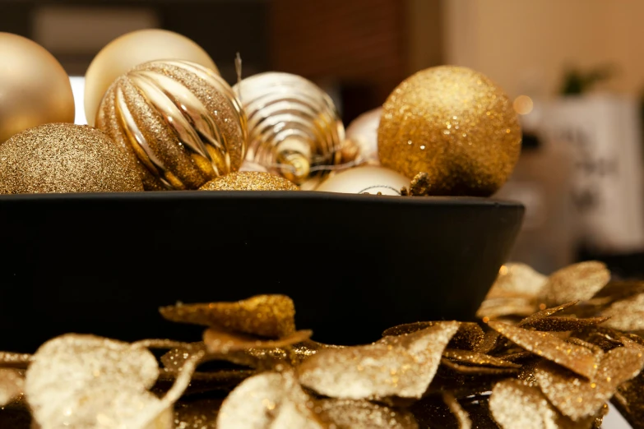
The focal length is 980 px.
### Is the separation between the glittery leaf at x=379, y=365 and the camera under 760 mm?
yep

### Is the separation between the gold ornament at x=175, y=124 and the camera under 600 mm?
yep

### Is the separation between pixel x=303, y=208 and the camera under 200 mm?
nope

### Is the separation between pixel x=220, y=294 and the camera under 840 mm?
yep

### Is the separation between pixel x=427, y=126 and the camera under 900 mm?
yep

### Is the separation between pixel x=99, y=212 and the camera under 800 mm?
yep

